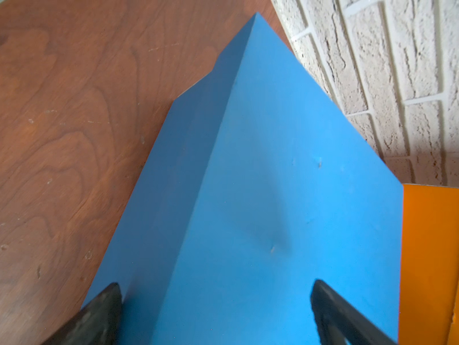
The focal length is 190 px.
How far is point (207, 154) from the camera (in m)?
0.095
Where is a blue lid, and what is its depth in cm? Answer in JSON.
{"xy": [275, 195], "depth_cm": 11.2}
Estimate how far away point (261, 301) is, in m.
0.104
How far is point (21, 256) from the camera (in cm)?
15.7
